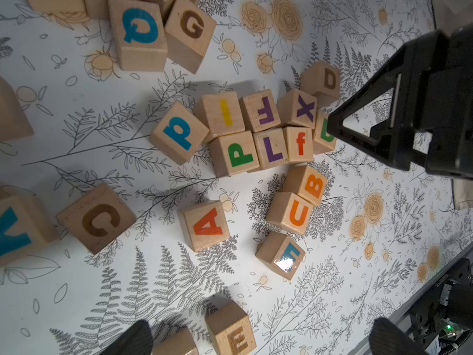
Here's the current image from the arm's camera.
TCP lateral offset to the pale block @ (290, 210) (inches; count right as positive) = 1.1
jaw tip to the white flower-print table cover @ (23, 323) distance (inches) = 6.2
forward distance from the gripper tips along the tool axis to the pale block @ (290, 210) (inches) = 4.6
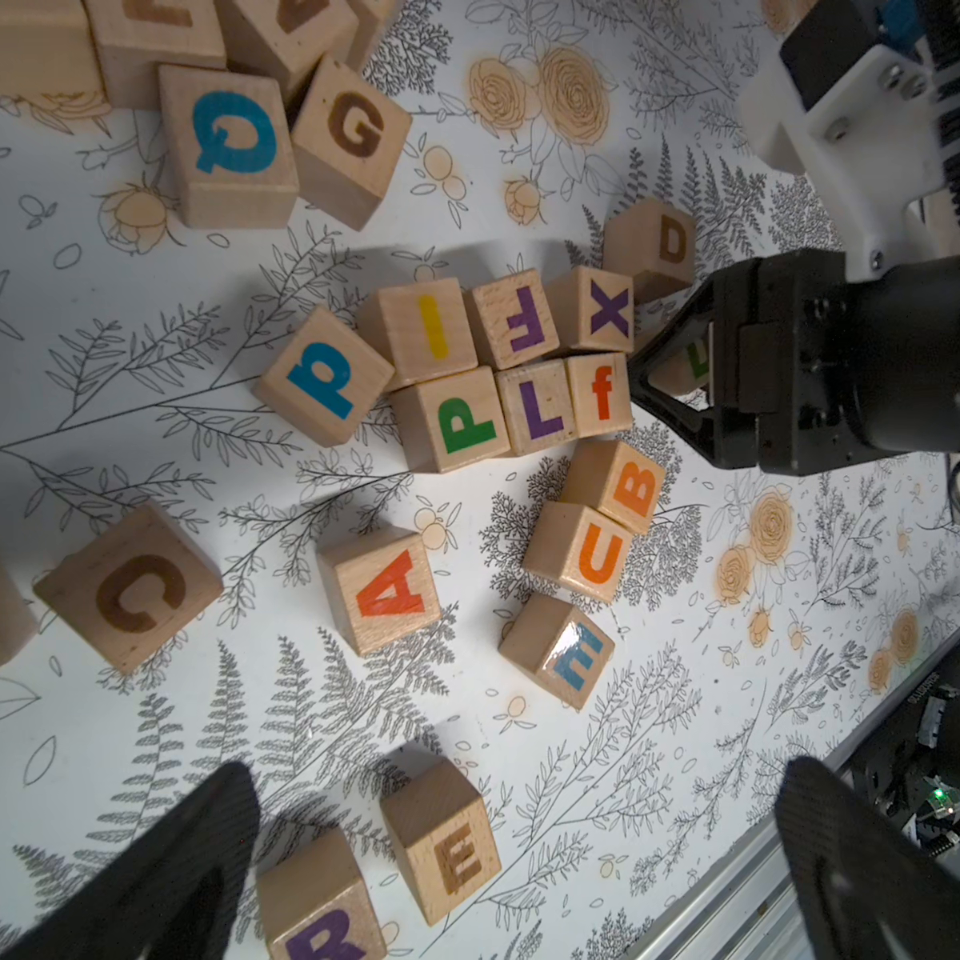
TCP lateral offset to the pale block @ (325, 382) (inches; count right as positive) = -2.2
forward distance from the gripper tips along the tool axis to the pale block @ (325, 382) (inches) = 3.7
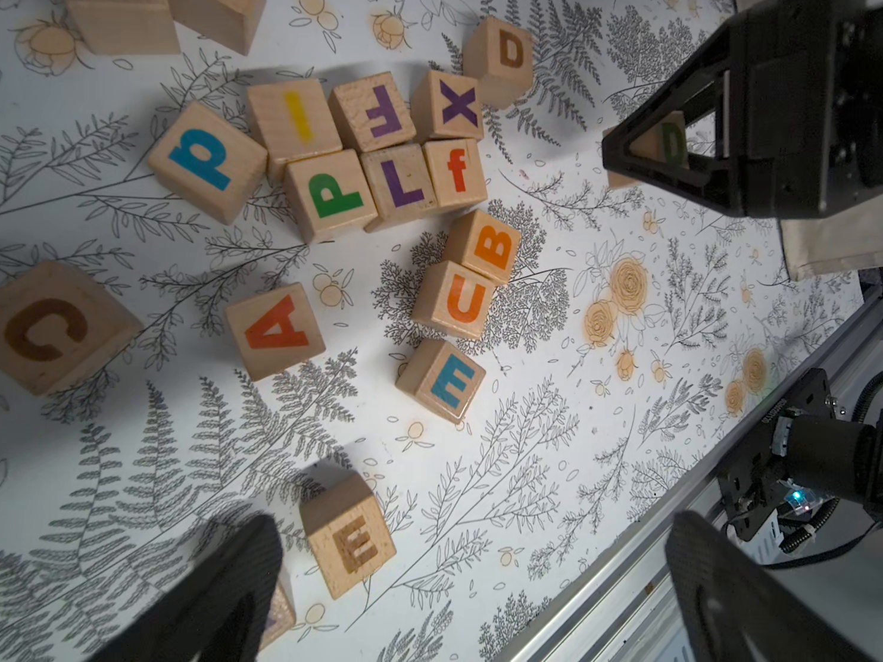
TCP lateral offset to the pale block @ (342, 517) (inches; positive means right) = -2.1
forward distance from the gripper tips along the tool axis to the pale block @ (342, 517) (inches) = 2.0
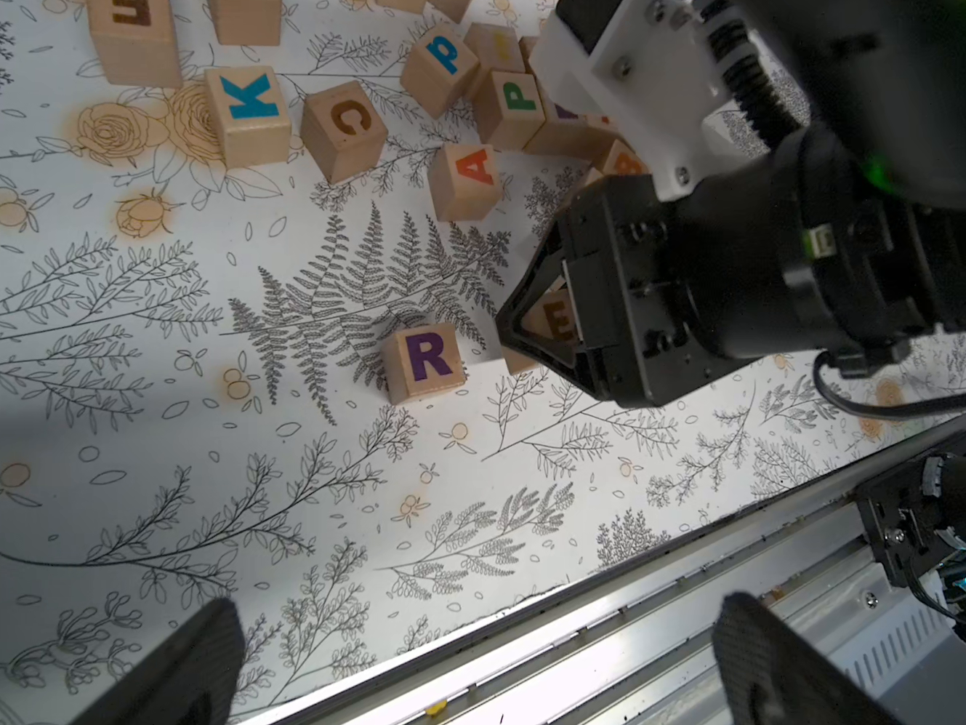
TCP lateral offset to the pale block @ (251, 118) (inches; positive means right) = -3.9
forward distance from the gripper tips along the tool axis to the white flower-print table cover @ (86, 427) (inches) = 3.7
